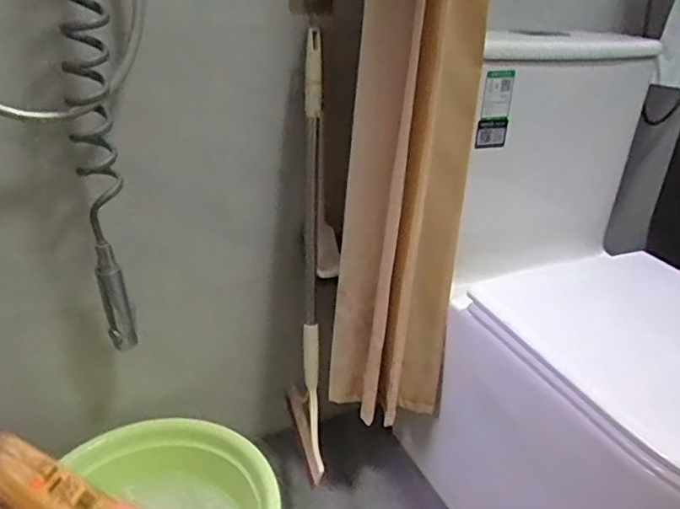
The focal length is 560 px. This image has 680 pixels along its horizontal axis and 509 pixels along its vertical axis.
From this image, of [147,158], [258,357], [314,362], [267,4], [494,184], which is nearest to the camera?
[267,4]

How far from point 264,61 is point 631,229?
87.1 cm

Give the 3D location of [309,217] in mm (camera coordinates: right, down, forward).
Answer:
(-48, -57, 861)

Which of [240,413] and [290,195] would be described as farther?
[240,413]

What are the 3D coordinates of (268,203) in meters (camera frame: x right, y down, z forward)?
(-0.111, -0.080, 0.866)

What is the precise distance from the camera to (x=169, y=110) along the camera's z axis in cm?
79.9

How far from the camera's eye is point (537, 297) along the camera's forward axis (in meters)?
0.93

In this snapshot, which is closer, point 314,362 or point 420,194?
point 420,194

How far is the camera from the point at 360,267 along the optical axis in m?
0.82

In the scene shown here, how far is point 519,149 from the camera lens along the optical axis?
39.93 inches

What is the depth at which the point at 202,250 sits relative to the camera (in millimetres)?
907

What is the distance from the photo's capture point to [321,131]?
2.619 feet

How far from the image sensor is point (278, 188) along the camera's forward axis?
2.795 ft

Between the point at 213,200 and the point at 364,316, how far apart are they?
11.60 inches

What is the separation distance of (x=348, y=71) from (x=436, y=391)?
1.679 feet

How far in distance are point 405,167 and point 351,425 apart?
54.2 cm

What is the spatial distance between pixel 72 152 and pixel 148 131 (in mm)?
125

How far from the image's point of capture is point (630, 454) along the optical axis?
56.5 cm

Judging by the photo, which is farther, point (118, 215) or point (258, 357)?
point (258, 357)

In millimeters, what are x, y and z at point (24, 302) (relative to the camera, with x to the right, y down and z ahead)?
(-460, 70, 813)

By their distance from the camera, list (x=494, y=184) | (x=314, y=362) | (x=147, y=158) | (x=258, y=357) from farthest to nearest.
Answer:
(x=494, y=184)
(x=258, y=357)
(x=314, y=362)
(x=147, y=158)

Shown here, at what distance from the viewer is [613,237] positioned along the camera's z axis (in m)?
1.23

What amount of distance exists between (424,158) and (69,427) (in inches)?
28.54
